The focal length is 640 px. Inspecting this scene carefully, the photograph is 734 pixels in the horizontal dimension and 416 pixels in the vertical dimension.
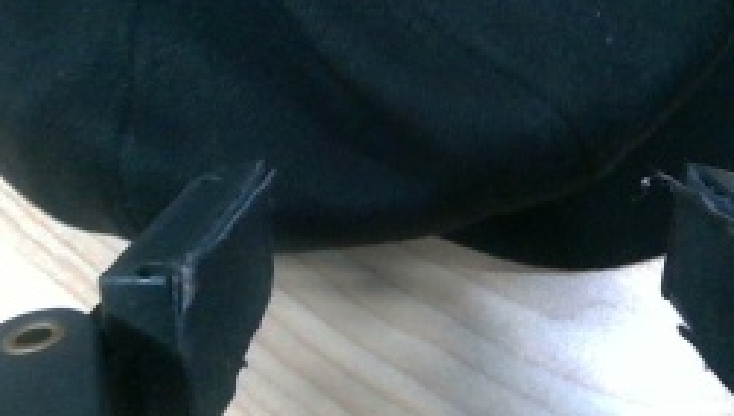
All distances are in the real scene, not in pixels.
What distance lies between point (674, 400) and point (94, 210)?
15.8cm

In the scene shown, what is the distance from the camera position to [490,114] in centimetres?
12.3

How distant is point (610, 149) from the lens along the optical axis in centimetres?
12.7

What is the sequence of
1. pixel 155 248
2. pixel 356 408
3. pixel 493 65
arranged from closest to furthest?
pixel 155 248, pixel 493 65, pixel 356 408

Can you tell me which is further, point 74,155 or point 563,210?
point 563,210

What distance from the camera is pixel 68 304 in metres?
0.177

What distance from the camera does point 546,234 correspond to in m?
0.184

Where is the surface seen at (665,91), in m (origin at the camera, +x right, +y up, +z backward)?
(0.063, 0.024, -0.128)

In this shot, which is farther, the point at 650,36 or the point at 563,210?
the point at 563,210

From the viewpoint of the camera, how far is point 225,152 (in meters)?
0.134

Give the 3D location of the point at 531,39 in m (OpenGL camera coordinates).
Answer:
(0.034, 0.035, -0.126)

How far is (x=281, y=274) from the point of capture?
0.182m

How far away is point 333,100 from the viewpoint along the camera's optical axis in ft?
0.427

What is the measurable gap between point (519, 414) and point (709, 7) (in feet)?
0.367

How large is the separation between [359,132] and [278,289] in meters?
0.067

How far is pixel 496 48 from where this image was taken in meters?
0.125

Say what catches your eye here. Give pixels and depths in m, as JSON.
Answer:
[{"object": "cap", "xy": [374, 16], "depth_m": 0.127}]

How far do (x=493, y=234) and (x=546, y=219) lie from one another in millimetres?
16
